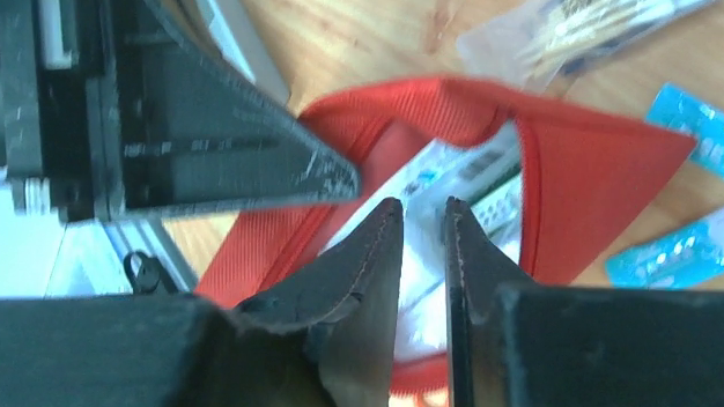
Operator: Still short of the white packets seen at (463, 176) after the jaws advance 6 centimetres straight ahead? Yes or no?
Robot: no
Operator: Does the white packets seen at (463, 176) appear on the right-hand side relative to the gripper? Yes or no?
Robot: yes
